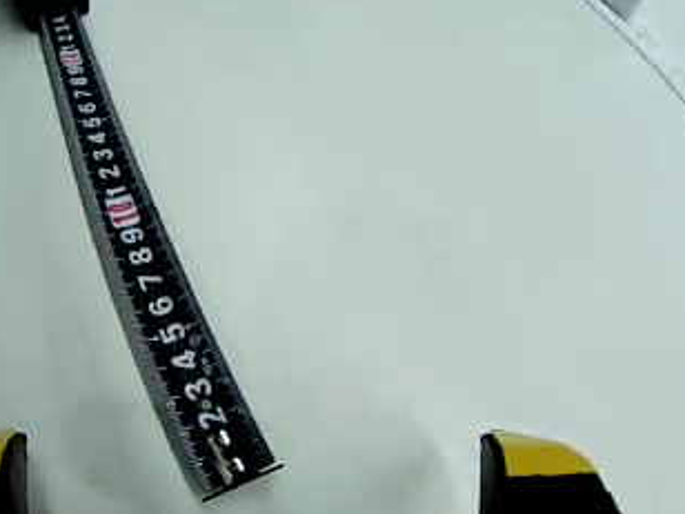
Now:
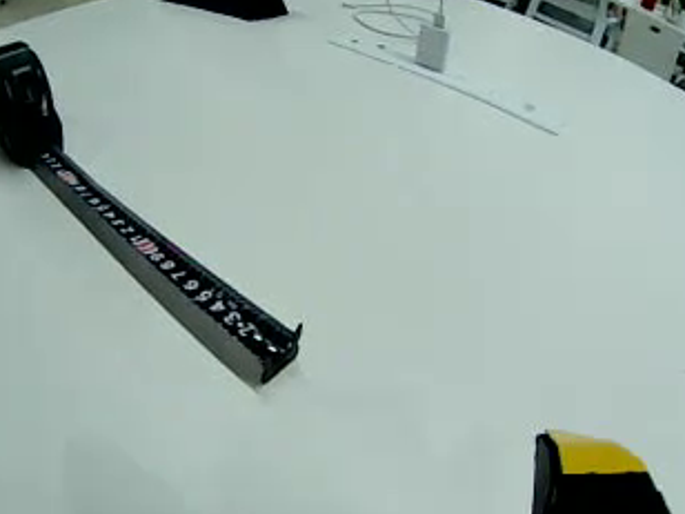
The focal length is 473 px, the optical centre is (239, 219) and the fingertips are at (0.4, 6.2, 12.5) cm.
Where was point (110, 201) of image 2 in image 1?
[102, 100]
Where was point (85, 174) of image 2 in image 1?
[93, 56]
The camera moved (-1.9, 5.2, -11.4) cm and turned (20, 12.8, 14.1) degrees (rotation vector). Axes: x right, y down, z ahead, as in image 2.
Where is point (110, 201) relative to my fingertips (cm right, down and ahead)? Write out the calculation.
Match in image 1: (102, 100)
Lens distortion: small
Corrected for the turn = (102, 100) rotated by (-20, -12.8, -14.1) degrees = (-26, 317)
Parallax in x = -26 - 110 = -136 px
Pixels from centre = -26 - 239 = -265 px
Depth = (focal length * move right - pixels from centre * move ahead) / parallax = (473 * (-1.9) - (-265) * (-11.4)) / (-136) = (-898.7 - 3021) / (-136) = -3919.7 / (-136) = 28.8 cm
Right of the camera: about -8.1 cm
Down from the camera: about -1.1 cm
From the fingertips = (right, down, depth) - fingertips = (-8.1, -1.1, 28.8) - (0.4, 6.2, 12.5) = (-8.5, -7.3, 16.3) cm
Would the fingertips close on that exact spot? no
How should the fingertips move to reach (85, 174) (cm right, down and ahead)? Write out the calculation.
Match in image 1: (93, 56)
Lens distortion: noticeable, but triangulation still works here
Corrected for the turn = (93, 56) rotated by (-20, -12.8, -14.1) degrees = (-42, 274)
Parallax in x = -42 - 85 = -127 px
Pixels from centre = -42 - 239 = -281 px
Depth = (focal length * move right - pixels from centre * move ahead) / parallax = (473 * (-1.9) - (-281) * (-11.4)) / (-127) = (-898.7 - 3203.4) / (-127) = -4102.1 / (-127) = 32.3 cm
Right of the camera: about -10.9 cm
Down from the camera: about -3.2 cm
From the fingertips = (right, down, depth) - fingertips = (-10.9, -3.2, 32.3) - (0.4, 6.2, 12.5) = (-11.3, -9.4, 19.8) cm
Would the fingertips close on that exact spot? no
